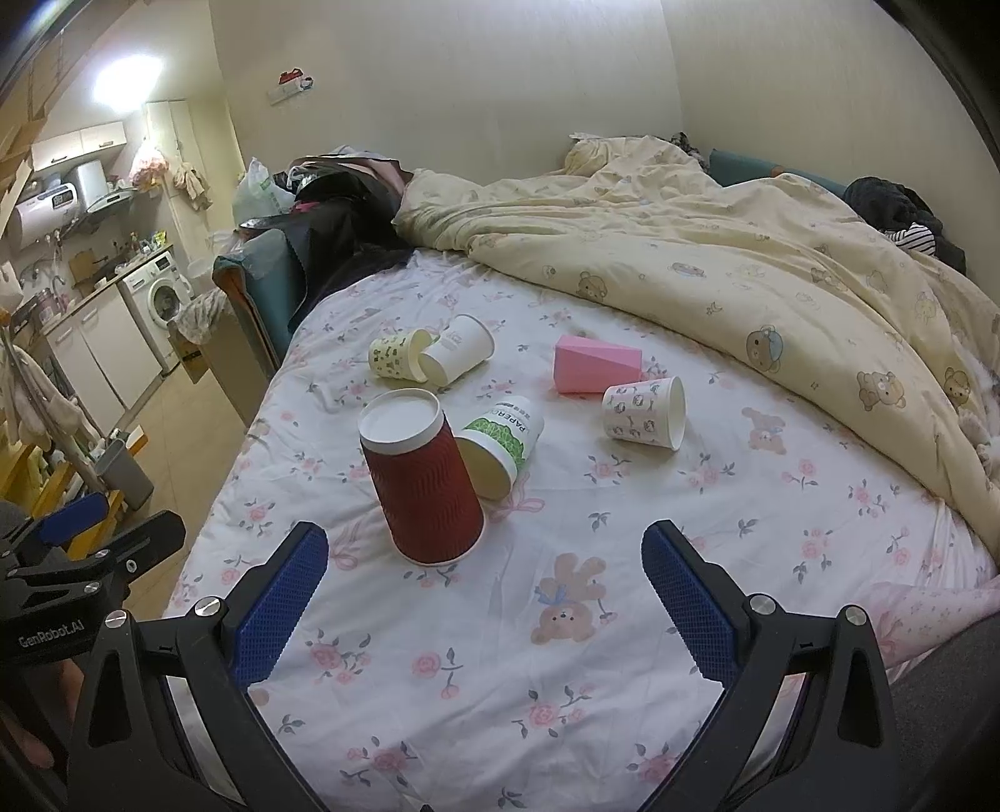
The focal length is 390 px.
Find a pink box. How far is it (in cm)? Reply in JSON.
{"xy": [588, 365], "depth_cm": 40.9}
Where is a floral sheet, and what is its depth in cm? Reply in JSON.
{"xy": [414, 686], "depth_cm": 21.5}
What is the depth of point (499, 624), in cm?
24.8
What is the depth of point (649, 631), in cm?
21.7
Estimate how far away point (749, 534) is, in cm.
25.0
